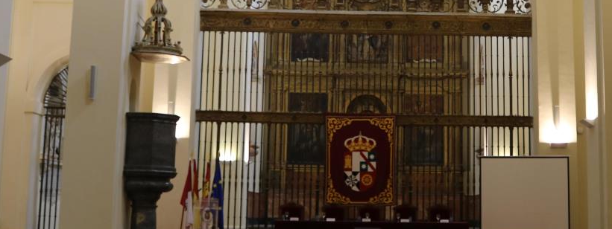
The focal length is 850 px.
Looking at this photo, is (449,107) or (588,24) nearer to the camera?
(588,24)

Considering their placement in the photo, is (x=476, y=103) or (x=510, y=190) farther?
(x=476, y=103)

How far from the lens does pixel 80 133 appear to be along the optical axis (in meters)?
14.3

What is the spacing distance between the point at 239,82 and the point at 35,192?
5.08 metres

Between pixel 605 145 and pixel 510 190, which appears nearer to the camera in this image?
pixel 605 145

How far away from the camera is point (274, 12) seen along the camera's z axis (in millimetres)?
18461

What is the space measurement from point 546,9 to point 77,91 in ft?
32.9

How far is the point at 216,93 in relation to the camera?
2460 centimetres

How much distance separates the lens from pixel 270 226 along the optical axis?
926 inches

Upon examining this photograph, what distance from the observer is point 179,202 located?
18042 millimetres

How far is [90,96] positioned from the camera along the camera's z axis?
1433 centimetres

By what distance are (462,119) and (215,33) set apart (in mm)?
5755

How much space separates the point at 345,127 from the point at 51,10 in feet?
22.9

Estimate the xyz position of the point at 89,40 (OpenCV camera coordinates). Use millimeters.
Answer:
(-3636, -1247, 14546)

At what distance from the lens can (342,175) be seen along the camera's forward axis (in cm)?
1854

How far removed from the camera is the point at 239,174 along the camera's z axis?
2279 cm

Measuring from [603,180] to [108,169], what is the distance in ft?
26.9

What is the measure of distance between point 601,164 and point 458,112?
1085cm

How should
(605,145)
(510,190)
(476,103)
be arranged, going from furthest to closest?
(476,103) > (510,190) > (605,145)

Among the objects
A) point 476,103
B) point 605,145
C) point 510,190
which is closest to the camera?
point 605,145

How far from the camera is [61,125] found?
19.4 metres

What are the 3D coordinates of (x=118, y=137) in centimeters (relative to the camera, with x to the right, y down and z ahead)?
(-312, 38, 1433)

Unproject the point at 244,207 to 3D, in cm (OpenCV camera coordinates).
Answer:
(-166, 254, 2320)
